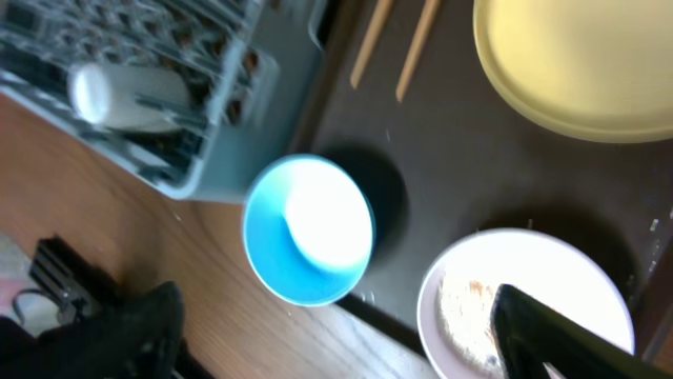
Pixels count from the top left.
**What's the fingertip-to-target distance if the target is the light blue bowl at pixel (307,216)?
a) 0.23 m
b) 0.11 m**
a

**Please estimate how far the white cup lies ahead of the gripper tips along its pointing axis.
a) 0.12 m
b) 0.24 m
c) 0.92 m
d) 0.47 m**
b

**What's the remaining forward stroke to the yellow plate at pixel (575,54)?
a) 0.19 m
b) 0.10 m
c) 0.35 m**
a

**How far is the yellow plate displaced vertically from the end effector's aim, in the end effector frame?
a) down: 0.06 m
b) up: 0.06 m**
b

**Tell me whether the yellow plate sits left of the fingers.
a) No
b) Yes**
a

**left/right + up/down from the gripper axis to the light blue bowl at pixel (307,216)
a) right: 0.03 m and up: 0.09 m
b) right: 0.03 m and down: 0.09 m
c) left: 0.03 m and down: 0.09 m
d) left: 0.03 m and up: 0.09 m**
c

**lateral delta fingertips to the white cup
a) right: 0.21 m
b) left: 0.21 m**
b

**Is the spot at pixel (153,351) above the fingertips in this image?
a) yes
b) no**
b

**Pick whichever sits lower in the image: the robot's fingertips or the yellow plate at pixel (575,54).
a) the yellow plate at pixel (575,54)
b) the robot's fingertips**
b

